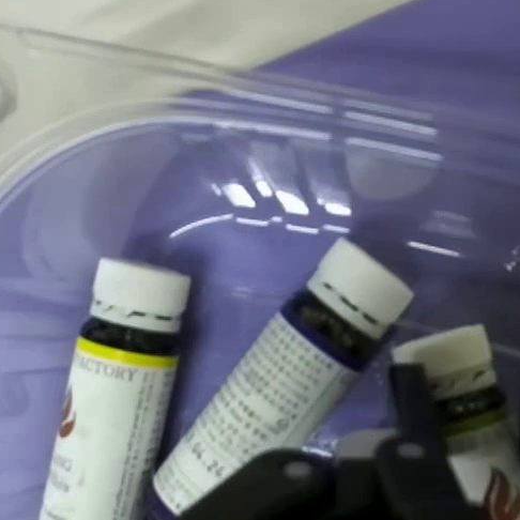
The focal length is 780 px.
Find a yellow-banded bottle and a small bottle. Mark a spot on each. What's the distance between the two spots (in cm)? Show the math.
Yellow-banded bottle: pixel (109, 427), depth ≈ 18.4 cm
Small bottle: pixel (506, 503), depth ≈ 17.0 cm
Difference across the image ≈ 9.1 cm
Depth difference = 18.4 − 17.0 = 1.4 cm
Straight-line distance = √(difference across the image² + depth difference²) = √(9.1² + 1.4²) = 9.2 cm
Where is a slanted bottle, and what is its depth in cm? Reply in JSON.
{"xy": [271, 404], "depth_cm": 18.0}
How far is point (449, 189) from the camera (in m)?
0.189
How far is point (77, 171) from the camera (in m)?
0.199
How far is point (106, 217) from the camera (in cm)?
19.7
